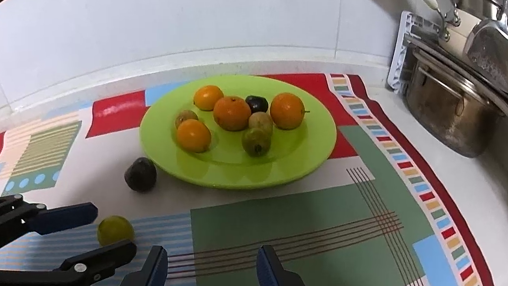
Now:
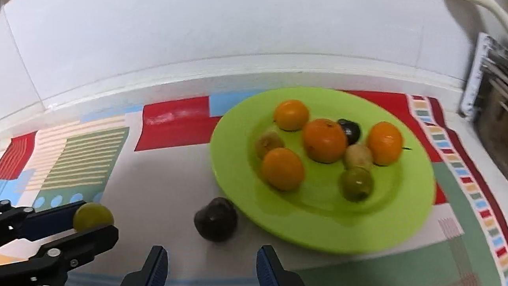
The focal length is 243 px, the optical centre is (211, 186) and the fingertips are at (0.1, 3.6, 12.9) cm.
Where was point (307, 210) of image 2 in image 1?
[217, 164]
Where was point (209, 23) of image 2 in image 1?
[145, 29]
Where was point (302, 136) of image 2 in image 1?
[214, 112]
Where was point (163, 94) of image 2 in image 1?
[108, 91]
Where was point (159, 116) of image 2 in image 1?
[105, 109]
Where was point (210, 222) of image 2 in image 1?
[133, 176]
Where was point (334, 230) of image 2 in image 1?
[239, 176]
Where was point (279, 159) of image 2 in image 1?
[188, 127]
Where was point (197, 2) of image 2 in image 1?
[135, 13]
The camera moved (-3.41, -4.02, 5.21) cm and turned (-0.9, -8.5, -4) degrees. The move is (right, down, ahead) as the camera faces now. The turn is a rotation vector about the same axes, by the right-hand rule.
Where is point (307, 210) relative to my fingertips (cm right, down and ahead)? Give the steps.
In image 1: (217, 164)
Lens distortion: too large to triangulate
Estimated depth ≈ 16.6 cm
Right of the camera ≈ 6.9 cm
Down from the camera ≈ 1.7 cm
Offset = (right, down, depth) - fingertips = (6.9, 1.7, 16.6) - (0.1, 3.6, 12.9) = (6.8, -1.9, 3.7) cm
Would closing now pinch that exact spot? no
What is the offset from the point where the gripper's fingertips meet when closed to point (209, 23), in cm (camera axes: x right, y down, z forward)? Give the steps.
In image 1: (145, 29)
Lens distortion: too large to triangulate
Estimated depth ≈ 23.1 cm
Right of the camera ≈ -0.3 cm
Down from the camera ≈ -18.5 cm
Offset = (right, down, depth) - fingertips = (-0.3, -18.5, 23.1) - (0.1, 3.6, 12.9) = (-0.4, -22.1, 10.2) cm
Would closing now pinch that exact spot? no
